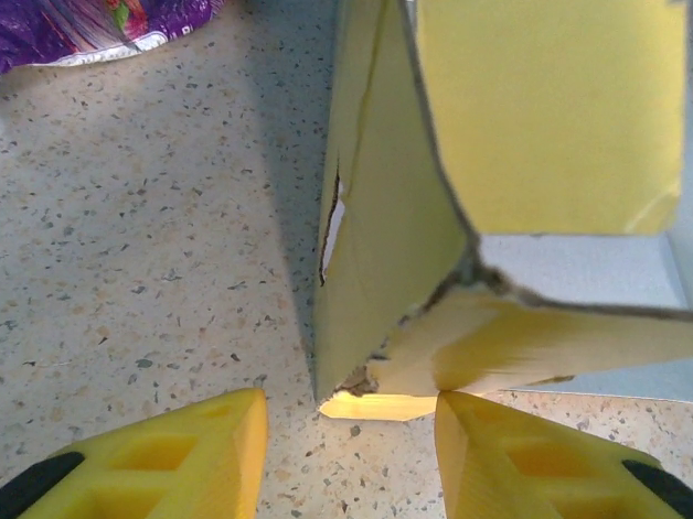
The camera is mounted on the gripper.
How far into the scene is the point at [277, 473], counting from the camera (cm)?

13.7 cm.

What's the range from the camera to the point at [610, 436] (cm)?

16.3 cm.

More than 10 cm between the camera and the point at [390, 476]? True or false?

True.

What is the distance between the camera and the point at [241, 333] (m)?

0.152 m.

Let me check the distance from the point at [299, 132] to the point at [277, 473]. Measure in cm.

13.7 cm.

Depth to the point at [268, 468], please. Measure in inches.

5.4 in.

